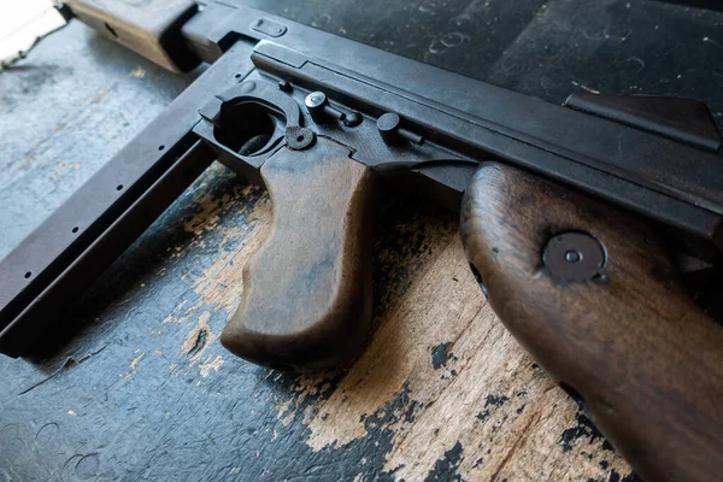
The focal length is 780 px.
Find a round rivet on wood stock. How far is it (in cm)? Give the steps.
Position in the image: (574, 257)
Edges: (542, 254), (604, 258)
Apparent size = √((604 - 542)² + (258 - 254)²) = 62 px
Actual size ≈ 2.4 cm
Distance = focal length × actual size / apparent size = 780 × 2.4 / 62 = 30.2 cm
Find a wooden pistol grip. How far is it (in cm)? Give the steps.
Position in the image: (310, 264)
Edges: (288, 368), (334, 143)
Apparent size = √((334 - 288)² + (368 - 143)²) = 230 px
Actual size ≈ 10.0 cm
Distance = focal length × actual size / apparent size = 780 × 10.0 / 230 = 33.9 cm
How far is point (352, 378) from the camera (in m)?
0.354
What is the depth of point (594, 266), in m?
0.294
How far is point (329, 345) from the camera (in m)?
0.326
